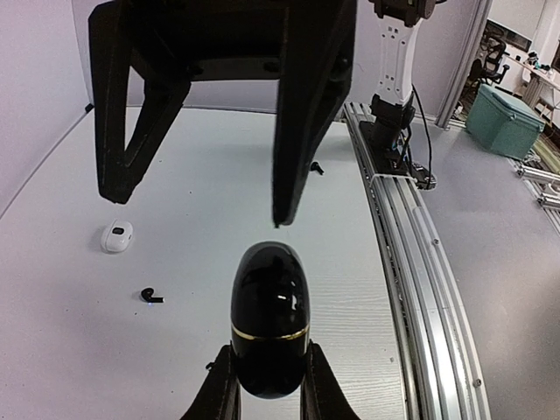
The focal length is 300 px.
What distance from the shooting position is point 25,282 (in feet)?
1.118

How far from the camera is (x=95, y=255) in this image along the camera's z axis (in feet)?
1.299

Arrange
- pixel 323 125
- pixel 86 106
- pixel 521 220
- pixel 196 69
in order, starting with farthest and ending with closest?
pixel 86 106 → pixel 521 220 → pixel 196 69 → pixel 323 125

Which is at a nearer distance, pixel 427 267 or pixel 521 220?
pixel 427 267

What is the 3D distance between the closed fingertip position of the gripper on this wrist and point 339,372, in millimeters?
276

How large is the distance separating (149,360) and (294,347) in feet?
1.023

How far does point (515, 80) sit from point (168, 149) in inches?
204.95

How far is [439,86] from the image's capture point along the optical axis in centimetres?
71.4

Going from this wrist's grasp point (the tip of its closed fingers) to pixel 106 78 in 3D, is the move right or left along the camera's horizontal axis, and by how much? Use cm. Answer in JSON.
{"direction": "left", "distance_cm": 6.1}

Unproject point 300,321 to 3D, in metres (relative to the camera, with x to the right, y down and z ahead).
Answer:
(0.008, 0.030, 0.073)

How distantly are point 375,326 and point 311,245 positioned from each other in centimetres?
15.6

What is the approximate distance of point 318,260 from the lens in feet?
1.409

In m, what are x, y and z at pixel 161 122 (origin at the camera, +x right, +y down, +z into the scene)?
(-0.052, -0.039, 0.131)

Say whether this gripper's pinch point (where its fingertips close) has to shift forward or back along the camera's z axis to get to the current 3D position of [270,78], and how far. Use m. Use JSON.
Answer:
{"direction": "forward", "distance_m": 0.045}

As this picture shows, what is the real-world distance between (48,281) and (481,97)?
43.87 inches

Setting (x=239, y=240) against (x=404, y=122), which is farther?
(x=404, y=122)

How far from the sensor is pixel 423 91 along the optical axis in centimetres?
73.4

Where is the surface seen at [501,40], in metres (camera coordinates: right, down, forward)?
(3.315, -2.360, 2.938)

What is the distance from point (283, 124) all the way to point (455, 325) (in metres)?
0.418

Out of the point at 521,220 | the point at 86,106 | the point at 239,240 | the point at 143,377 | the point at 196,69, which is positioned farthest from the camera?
the point at 86,106

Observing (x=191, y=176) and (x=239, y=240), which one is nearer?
(x=239, y=240)

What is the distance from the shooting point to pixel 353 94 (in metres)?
0.758

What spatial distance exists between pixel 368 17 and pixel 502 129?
0.487 m

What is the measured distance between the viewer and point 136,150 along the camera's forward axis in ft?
0.385

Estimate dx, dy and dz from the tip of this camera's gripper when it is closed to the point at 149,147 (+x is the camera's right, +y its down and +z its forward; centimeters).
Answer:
(-5.5, -7.8, 3.1)

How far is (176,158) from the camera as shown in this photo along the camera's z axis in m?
0.572

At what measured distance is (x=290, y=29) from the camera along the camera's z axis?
0.250 feet
